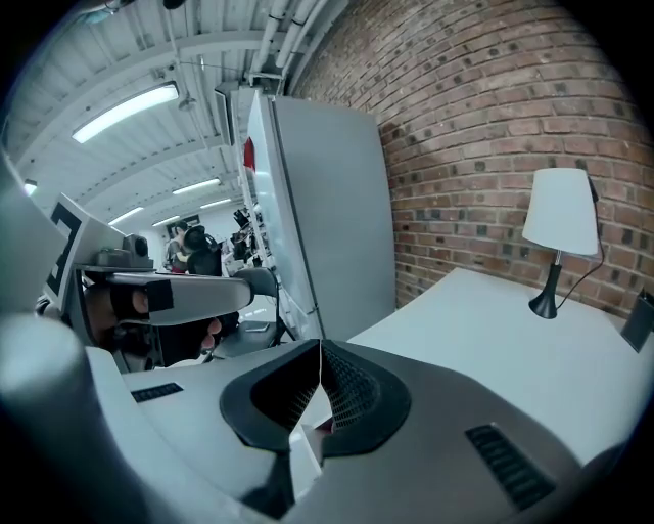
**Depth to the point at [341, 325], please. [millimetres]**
About 701 mm.

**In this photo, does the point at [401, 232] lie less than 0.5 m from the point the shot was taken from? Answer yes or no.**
No.

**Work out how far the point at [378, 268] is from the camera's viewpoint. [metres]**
About 0.739 m.

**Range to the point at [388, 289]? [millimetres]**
About 812 mm.

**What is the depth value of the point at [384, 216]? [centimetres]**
About 69.4 cm.

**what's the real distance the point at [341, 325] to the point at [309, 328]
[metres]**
About 0.158 m.

